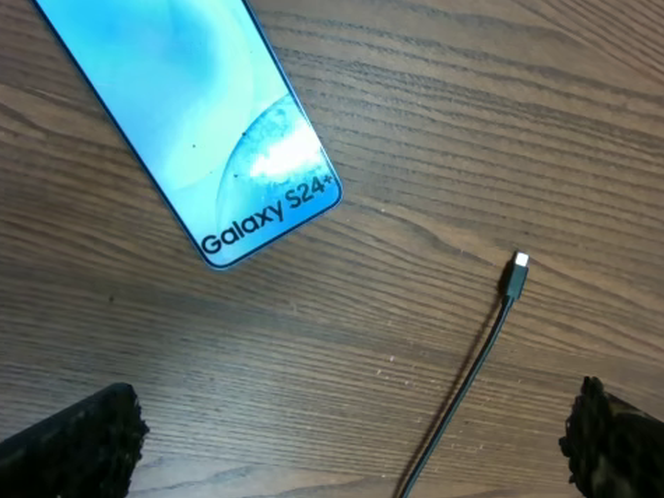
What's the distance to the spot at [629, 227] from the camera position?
28.2 cm
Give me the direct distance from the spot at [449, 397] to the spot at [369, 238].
11.9 cm
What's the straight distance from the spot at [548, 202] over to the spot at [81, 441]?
26.0 cm
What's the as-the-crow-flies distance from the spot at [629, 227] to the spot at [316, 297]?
21.0 cm
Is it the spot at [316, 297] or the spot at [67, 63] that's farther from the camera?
The spot at [316, 297]
